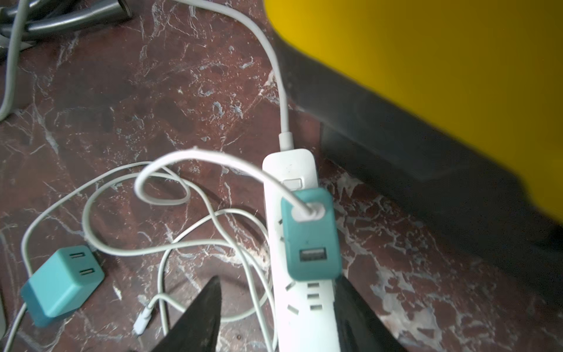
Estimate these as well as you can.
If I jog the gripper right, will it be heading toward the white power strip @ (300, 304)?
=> yep
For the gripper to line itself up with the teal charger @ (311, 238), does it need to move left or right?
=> right
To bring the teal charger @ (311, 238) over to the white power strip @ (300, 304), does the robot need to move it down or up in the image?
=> down
